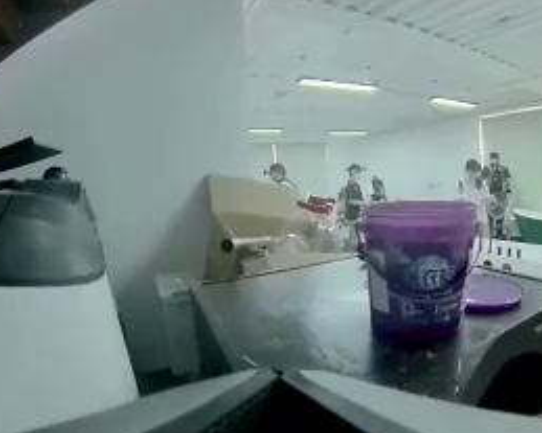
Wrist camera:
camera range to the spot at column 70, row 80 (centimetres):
121
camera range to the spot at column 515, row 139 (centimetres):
430
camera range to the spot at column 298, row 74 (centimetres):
384
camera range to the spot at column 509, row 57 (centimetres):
313
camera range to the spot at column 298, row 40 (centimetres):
301
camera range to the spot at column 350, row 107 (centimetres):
469
